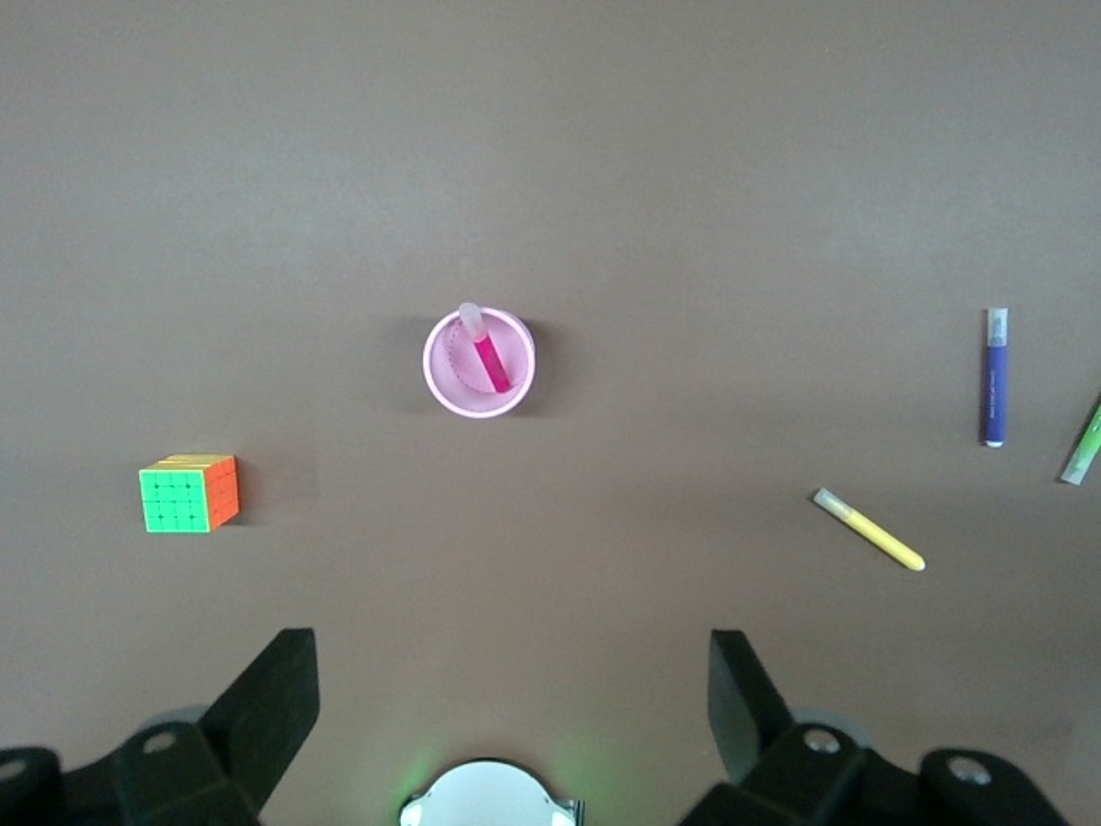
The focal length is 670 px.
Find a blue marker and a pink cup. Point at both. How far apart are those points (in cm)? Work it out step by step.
Blue marker: pixel (1000, 314), depth ≈ 61.3 cm
Pink cup: pixel (456, 377), depth ≈ 61.7 cm
Offset in the image plane ≈ 50.7 cm
Depth offset = 61.7 − 61.3 = 0.4 cm
Distance = √(offset in the image plane² + depth offset²) = √(50.7² + 0.4²) = 50.7 cm
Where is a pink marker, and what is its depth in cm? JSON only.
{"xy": [468, 310], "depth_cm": 51.5}
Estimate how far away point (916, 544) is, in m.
0.661
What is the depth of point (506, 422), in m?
0.643
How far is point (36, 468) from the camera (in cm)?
65.8
